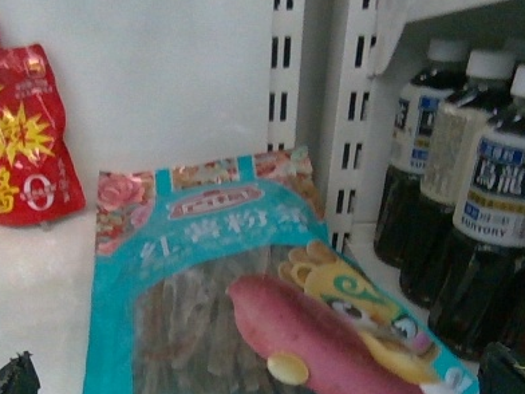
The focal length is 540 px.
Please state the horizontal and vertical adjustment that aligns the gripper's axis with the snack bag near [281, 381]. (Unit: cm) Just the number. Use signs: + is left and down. -2.8, 11.2
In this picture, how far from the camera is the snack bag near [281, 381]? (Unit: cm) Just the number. 26.1
